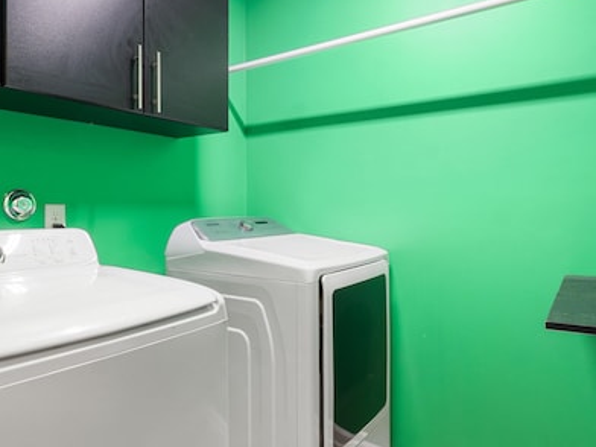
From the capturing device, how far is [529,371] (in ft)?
5.96

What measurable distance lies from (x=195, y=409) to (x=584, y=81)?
177 cm

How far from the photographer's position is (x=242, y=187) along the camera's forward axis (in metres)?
2.55

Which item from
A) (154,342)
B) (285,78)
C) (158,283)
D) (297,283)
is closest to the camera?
(154,342)

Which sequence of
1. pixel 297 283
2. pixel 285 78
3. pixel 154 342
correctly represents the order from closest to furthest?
pixel 154 342
pixel 297 283
pixel 285 78

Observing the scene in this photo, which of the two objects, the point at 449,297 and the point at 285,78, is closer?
the point at 449,297

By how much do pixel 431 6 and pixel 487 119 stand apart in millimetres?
587

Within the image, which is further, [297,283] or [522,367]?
[522,367]

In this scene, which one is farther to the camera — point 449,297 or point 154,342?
point 449,297

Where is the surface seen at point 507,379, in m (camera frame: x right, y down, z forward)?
(0.85, 0.64, 1.86)

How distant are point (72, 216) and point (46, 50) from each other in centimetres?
67

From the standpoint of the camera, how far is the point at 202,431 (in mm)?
1054

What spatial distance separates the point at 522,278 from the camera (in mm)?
1818

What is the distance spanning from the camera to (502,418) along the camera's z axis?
187 cm

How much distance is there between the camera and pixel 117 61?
1.41m

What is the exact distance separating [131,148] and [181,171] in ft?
1.03

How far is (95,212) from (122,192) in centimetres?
16

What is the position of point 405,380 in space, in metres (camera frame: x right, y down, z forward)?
(0.49, 0.73, 2.08)

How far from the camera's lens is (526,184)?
180cm

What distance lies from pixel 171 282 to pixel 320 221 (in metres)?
1.19

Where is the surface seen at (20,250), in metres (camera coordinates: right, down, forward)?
(-0.86, 0.08, 1.28)

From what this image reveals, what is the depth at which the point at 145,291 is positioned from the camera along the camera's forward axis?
107cm

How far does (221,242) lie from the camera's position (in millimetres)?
1751
